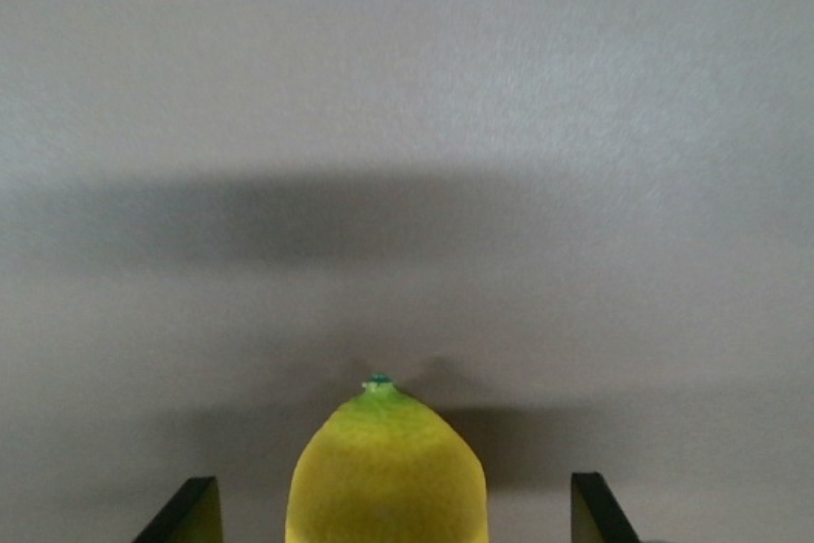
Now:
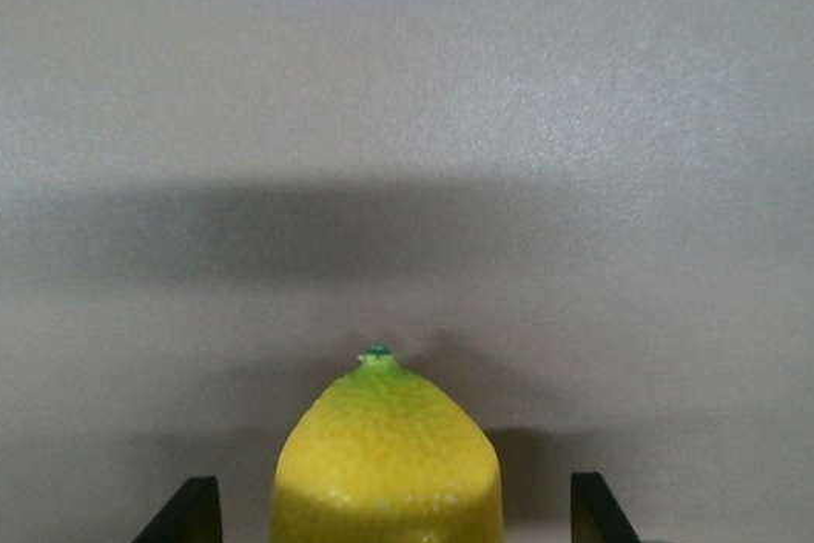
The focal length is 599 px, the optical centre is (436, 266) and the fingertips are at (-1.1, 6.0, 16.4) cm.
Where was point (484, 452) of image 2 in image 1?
[472, 468]
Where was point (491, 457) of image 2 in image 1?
[478, 472]
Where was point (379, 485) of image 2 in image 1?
[380, 496]
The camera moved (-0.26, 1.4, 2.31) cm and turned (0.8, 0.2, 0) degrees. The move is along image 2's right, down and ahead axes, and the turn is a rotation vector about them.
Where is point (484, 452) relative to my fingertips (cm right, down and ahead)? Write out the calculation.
Same point in image 1: (472, 468)
Lens distortion: small
Corrected for the turn = (472, 468) rotated by (-0.8, -0.2, 0) degrees = (470, 477)
Disparity in y = 477 - 452 = 25 px
Pixels from centre = 477 - 266 = 211 px
Depth = (focal length * move down - pixels from centre * move ahead) / disparity = (599 * 1.4 - 211 * 2.31) / 25 = (838.6 - 487.41) / 25 = 351.19 / 25 = 14.0 cm
Right of the camera = (x - centre x) * depth / focal length = (484 - 436) * 14.0 / 599 = 1.1 cm
Down from the camera = (y - centre y) * depth / focal length = (452 - 266) * 14.0 / 599 = 4.3 cm
Offset = (right, down, depth) - fingertips = (1.1, 4.3, 14.0) - (-1.1, 6.0, 16.4) = (2.2, -1.7, -2.4) cm
Between the fingers? maybe
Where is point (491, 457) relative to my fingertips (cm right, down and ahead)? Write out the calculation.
Same point in image 1: (478, 472)
Lens distortion: small
Corrected for the turn = (478, 472) rotated by (-0.8, -0.2, 0) degrees = (476, 481)
Disparity in y = 481 - 457 = 24 px
Pixels from centre = 481 - 266 = 215 px
Depth = (focal length * move down - pixels from centre * move ahead) / disparity = (599 * 1.4 - 215 * 2.31) / 24 = (838.6 - 496.65) / 24 = 341.95 / 24 = 14.2 cm
Right of the camera = (x - centre x) * depth / focal length = (491 - 436) * 14.2 / 599 = 1.3 cm
Down from the camera = (y - centre y) * depth / focal length = (457 - 266) * 14.2 / 599 = 4.5 cm
Offset = (right, down, depth) - fingertips = (1.3, 4.5, 14.2) - (-1.1, 6.0, 16.4) = (2.4, -1.5, -2.2) cm
Between the fingers? maybe
